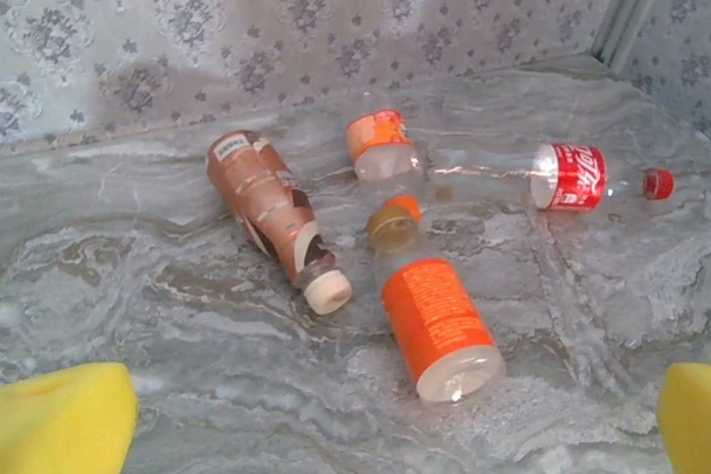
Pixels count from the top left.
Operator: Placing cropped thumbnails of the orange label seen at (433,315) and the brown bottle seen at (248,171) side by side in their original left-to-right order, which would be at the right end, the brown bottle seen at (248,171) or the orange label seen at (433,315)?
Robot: the orange label
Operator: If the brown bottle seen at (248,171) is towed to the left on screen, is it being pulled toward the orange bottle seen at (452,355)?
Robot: no
